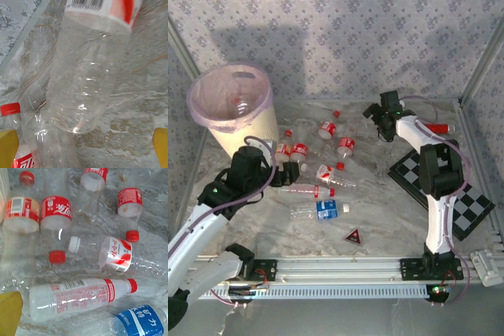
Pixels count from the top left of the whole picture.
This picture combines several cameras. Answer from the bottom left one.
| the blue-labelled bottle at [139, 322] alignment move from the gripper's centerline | 2.9 inches to the right, then 6.5 inches down |
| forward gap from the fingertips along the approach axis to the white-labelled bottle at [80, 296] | 4.7 inches |
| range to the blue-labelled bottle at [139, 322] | 10.3 inches |
